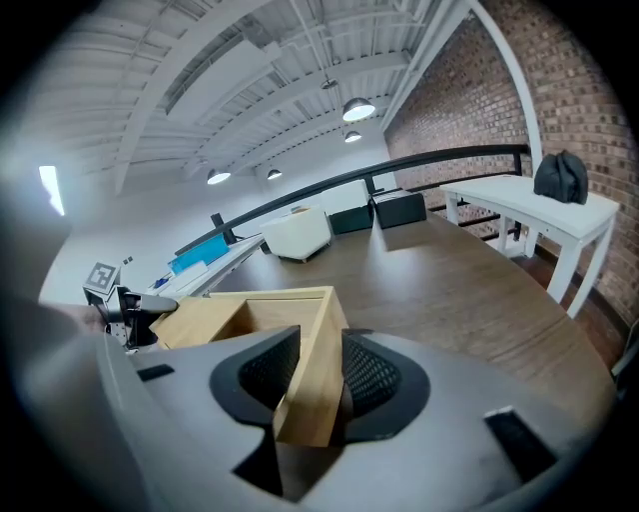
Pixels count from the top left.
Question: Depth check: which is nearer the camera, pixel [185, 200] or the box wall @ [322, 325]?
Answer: The box wall @ [322, 325].

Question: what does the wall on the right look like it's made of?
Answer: It looks like brick.

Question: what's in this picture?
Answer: A fisheye view from a gripper whose dark jaws are closed around the side of an open wooden box, in a bright room with a brick wall.

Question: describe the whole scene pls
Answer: The gripper is at an open light-wood box on a brown wood-look surface, with another gripper-like device carrying a square marker off to the left. Further back are white and dark box-like objects, a black railing, and a white table with a black bag-like item on it. The room has a white beamed ceiling with hanging lamps.

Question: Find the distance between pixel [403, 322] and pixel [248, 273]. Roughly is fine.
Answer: 20 inches.

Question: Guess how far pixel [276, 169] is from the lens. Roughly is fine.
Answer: 204 inches.

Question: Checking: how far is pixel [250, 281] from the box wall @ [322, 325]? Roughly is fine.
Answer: 16 inches.

